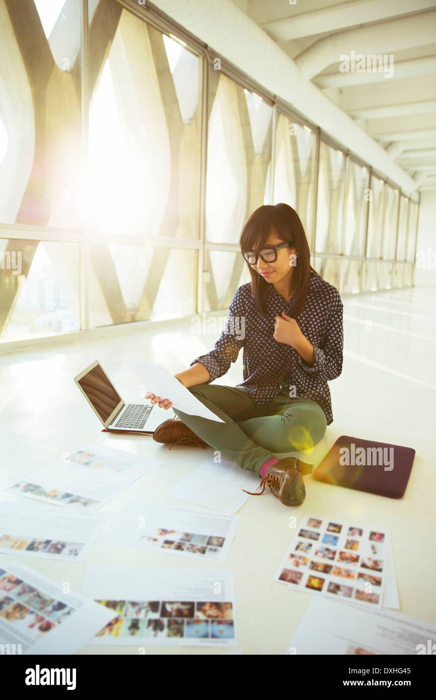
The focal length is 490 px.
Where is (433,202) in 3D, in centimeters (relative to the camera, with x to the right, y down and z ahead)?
(836, -574, 1911)

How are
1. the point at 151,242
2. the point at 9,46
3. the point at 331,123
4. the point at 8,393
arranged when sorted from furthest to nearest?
the point at 331,123
the point at 151,242
the point at 9,46
the point at 8,393

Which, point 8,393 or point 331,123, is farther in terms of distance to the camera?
point 331,123

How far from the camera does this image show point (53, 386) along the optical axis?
3.10 m

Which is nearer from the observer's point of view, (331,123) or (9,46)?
(9,46)

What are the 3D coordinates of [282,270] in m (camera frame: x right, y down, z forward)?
(0.26, -0.32, 1.96)

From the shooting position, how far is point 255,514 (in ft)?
5.16

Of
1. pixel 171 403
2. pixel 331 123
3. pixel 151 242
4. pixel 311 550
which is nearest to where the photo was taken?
pixel 311 550

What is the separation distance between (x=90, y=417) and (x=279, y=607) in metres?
1.62

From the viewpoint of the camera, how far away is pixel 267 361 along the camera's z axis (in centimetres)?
217

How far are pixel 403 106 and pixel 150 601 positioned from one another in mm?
9488

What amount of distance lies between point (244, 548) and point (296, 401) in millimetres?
809

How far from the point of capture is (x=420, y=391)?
329 centimetres

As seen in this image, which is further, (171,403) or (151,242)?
(151,242)

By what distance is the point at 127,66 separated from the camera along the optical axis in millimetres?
5164

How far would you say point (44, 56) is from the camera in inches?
165

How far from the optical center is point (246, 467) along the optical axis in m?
1.79

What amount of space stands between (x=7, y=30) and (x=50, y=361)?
2662mm

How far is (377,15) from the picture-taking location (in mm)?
5320

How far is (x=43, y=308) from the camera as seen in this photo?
15.1 feet

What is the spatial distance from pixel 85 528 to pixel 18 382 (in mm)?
1930

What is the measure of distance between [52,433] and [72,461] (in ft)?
1.21

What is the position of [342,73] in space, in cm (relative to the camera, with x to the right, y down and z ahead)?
(184, -409, 728)
